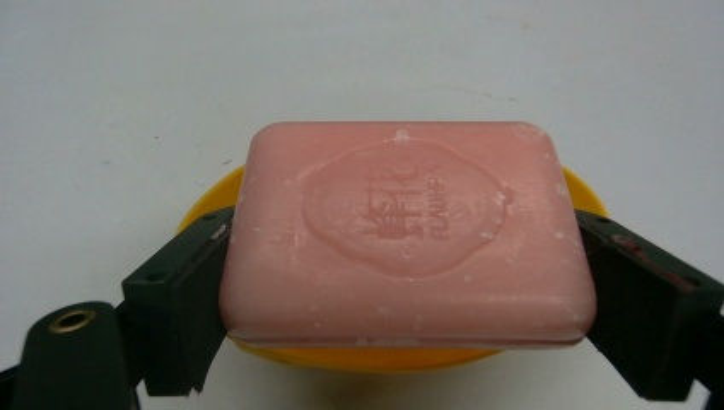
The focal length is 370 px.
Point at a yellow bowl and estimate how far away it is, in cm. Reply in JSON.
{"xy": [378, 359], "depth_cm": 9.4}
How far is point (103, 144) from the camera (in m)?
0.196
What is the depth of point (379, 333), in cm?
7.0
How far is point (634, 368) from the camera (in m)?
0.070
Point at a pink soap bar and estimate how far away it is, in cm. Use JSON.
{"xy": [405, 245], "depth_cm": 7.3}
